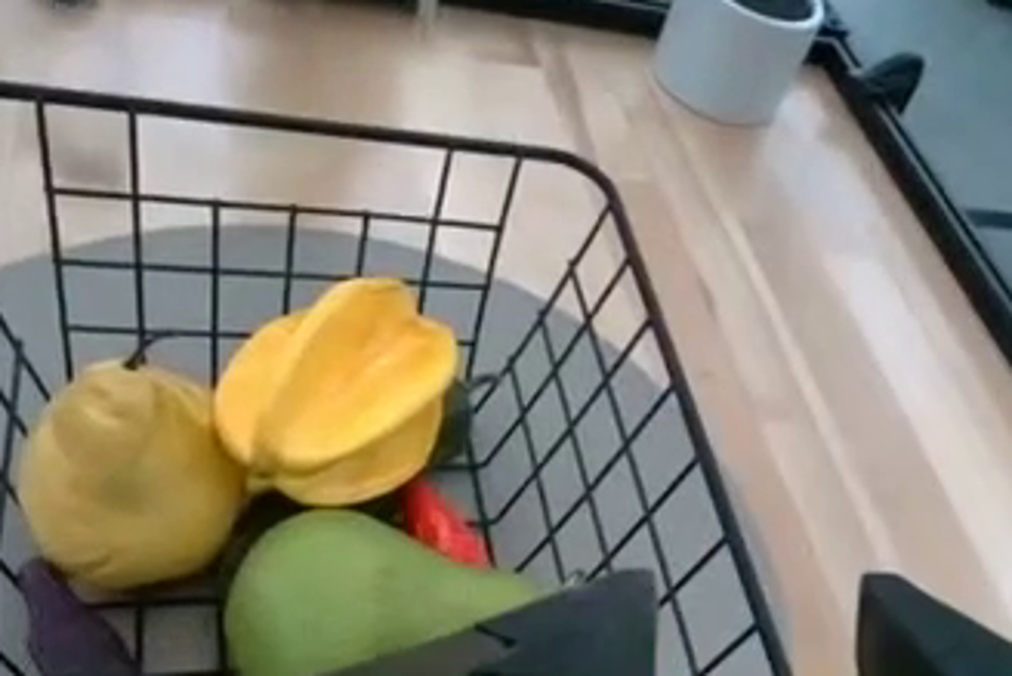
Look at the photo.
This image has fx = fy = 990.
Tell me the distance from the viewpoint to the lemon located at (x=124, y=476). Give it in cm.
Looks like 29.6 cm.
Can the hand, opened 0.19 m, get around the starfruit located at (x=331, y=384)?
Yes
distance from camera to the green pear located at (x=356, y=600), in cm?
Around 28.0 cm.
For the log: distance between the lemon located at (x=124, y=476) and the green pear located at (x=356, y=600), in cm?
Around 8.4 cm, point to point.
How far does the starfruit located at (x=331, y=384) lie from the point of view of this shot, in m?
I'd estimate 0.329 m.
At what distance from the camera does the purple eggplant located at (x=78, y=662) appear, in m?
Close to 0.293 m.
